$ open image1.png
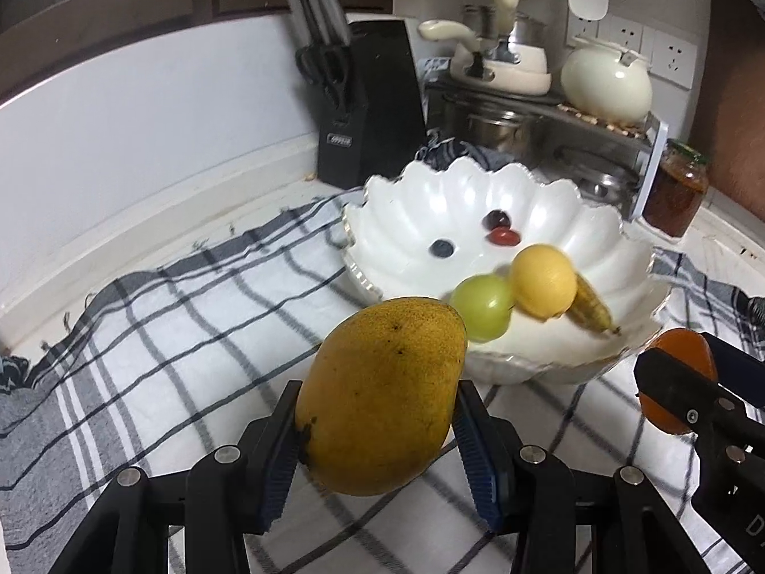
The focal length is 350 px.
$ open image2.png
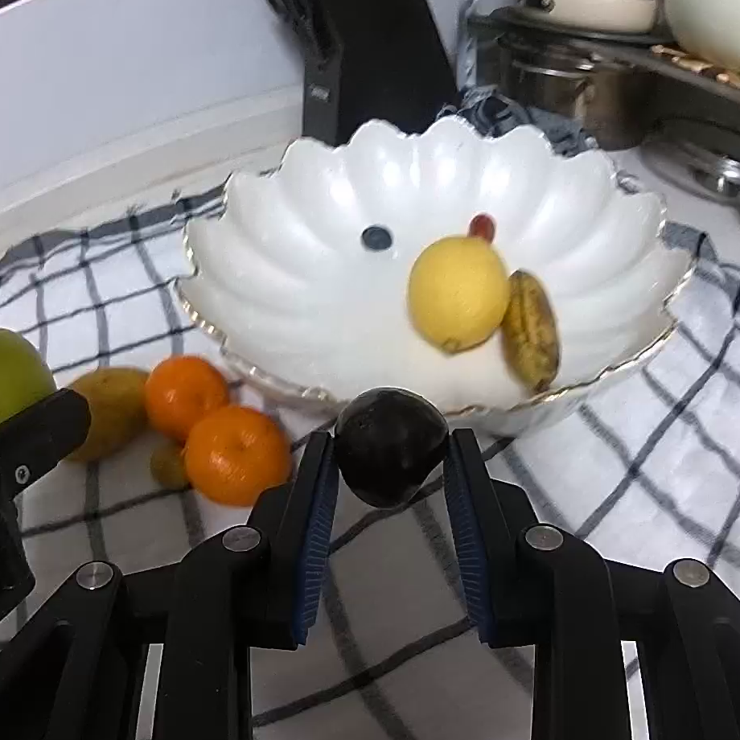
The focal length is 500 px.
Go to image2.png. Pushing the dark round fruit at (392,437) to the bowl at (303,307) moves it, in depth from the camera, farther
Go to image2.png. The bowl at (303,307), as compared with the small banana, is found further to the left in the image.
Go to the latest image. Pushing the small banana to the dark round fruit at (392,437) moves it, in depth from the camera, closer
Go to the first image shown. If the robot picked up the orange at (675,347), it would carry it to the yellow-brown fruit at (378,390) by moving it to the left in the frame.
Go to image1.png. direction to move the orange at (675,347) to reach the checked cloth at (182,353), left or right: left
